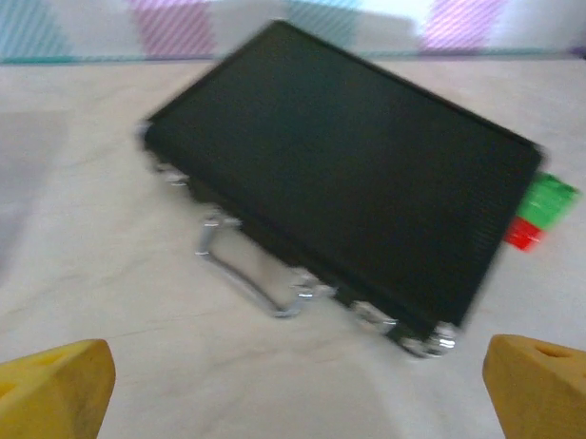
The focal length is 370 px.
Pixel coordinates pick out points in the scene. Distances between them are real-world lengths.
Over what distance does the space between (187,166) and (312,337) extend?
0.169 metres

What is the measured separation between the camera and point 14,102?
408mm

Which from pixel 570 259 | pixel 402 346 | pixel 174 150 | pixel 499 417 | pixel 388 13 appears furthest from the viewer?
pixel 388 13

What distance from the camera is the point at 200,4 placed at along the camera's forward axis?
1.369 feet

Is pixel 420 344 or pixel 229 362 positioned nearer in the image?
pixel 420 344

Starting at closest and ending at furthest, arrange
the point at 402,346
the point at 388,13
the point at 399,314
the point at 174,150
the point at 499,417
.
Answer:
the point at 499,417
the point at 399,314
the point at 402,346
the point at 174,150
the point at 388,13

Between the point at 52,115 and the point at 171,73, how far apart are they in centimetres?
13.7

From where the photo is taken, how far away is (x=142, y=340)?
0.951ft

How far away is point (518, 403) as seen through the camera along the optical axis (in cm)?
8.1

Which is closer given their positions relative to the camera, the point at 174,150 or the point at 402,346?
the point at 402,346

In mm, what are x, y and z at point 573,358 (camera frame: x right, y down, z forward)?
(57, 28, 76)

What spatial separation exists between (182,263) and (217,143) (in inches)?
4.21

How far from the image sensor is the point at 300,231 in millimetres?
270

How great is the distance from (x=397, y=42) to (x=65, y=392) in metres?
0.511

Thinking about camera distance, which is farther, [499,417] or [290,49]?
[290,49]

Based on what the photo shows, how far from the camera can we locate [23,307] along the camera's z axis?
0.299 m

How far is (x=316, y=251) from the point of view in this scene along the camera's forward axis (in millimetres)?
265

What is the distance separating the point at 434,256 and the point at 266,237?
12.3 cm

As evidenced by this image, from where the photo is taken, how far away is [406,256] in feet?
0.861

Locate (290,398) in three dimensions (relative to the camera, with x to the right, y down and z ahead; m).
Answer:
(-0.002, 0.132, 0.274)

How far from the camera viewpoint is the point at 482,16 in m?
0.453

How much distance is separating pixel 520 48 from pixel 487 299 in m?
0.375

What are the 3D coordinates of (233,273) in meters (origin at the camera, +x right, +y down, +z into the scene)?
(-0.049, 0.045, 0.311)
